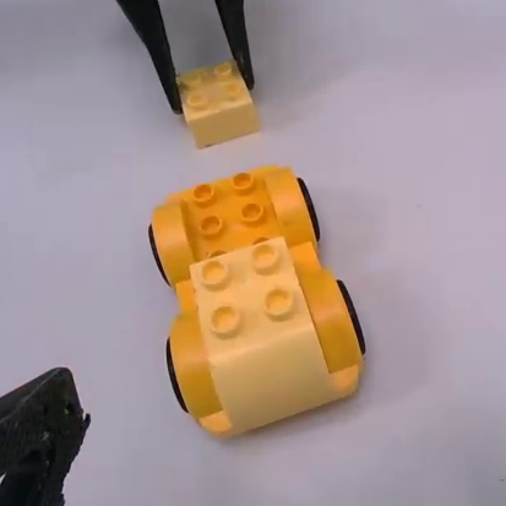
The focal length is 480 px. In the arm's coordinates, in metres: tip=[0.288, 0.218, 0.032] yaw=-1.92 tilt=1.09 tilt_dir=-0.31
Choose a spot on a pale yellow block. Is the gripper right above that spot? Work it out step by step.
Pale yellow block: at (266, 341)
Where the gripper would land: (332, 458)
Error right in the image ≈ -0.016 m
Error up in the image ≈ 0.024 m
Image right, in the arm's axes = (cos(yaw), sin(yaw)) = (cos(-1.92), sin(-1.92)) = (-0.342, -0.940)
Image up, in the arm's axes = (-sin(yaw), cos(yaw)) = (0.940, -0.342)
Move = error right * image right + error up * image up = -0.016 * (-0.342, -0.940) + 0.024 * (0.940, -0.342) = (0.028, 0.007) m
New position = tip + move = (0.288, 0.218) + (0.028, 0.007) = (0.316, 0.225) m
Distance to move = sqrt(0.028^2 + 0.007^2) = 0.029 m
Lined up (within 0.02 m)? 0.029 >= 0.02, so no
